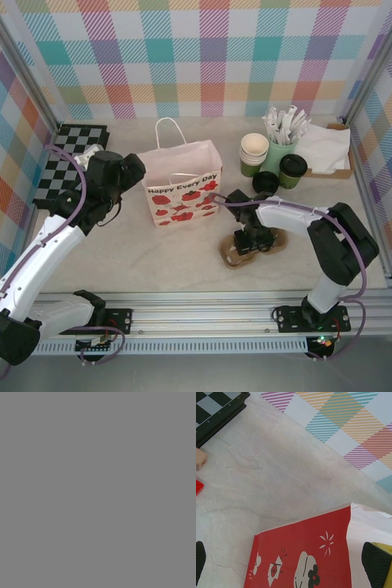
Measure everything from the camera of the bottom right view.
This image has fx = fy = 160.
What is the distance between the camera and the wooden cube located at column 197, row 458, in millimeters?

Estimated at 303 mm.

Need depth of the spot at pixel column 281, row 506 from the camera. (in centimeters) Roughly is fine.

Maybe 40 cm.

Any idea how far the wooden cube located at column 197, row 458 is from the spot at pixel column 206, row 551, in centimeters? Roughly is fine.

Roughly 18 cm in a straight line.

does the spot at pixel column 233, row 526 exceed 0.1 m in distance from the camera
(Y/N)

Y

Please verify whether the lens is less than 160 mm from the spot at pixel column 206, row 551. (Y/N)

N

